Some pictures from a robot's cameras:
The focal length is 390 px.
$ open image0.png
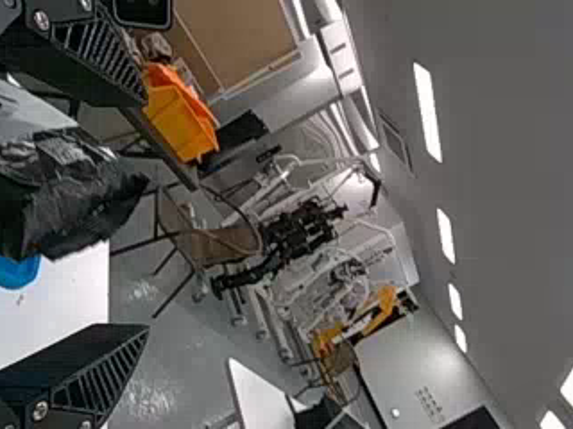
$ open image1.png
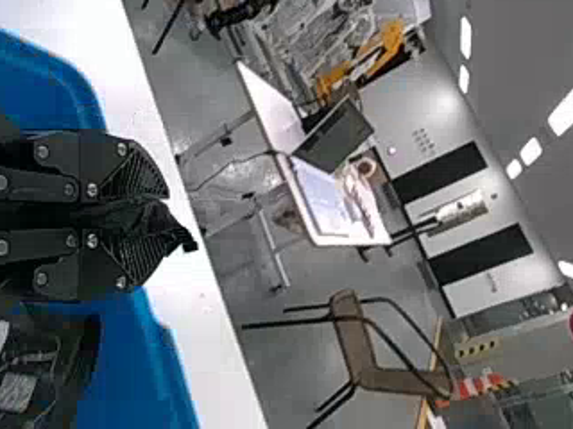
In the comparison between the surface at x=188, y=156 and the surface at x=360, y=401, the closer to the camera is the surface at x=188, y=156.
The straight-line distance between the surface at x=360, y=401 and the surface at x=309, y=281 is 0.88 m.
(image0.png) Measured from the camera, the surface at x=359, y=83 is 5.77 m away.
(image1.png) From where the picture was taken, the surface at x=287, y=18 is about 4.97 m away.
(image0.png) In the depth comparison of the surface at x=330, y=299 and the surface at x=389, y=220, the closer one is the surface at x=330, y=299.
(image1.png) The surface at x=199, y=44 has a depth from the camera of 2.97 m.
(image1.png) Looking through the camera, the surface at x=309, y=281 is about 2.82 m away.
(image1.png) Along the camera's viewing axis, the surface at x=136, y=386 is 0.24 m out.
